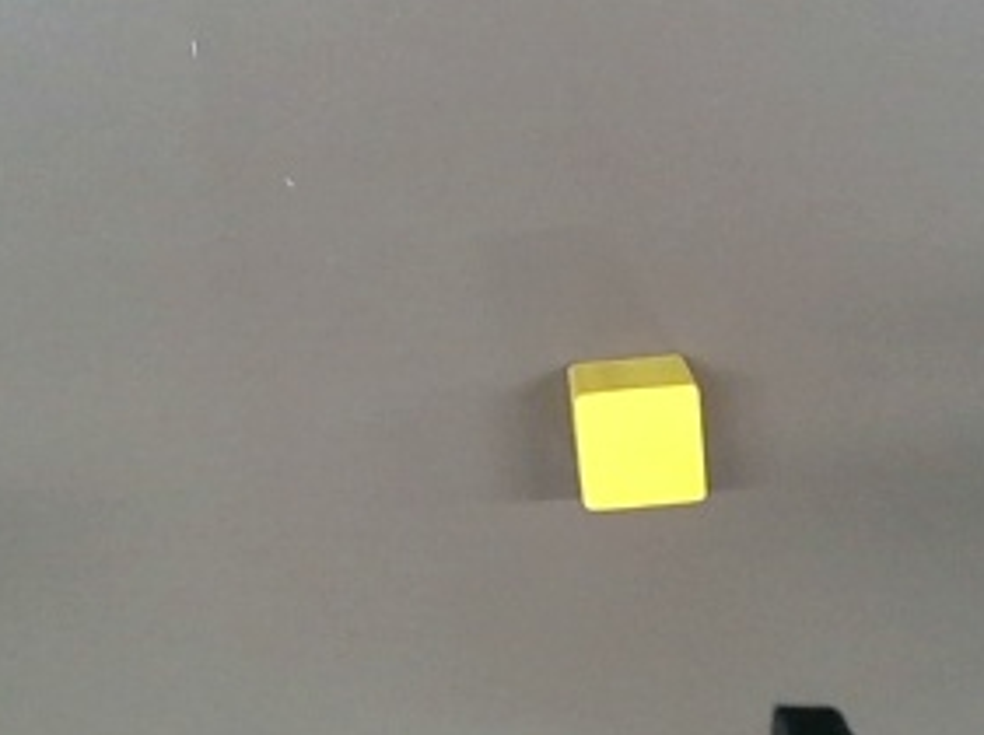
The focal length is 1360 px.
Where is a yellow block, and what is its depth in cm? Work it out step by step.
Position in the image: (642, 442)
Opposite edges: (577, 438), (703, 426)
Size in pixels = √((703 − 577)² + (438 − 426)²) = 127 px
Physical size ≈ 5.0 cm
Depth = focal length × physical size / size in pixels = 1360 × 5.0 / 127 = 53.5 cm
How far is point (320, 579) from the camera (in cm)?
60.6
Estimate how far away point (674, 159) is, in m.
0.568
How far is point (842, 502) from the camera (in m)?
0.593
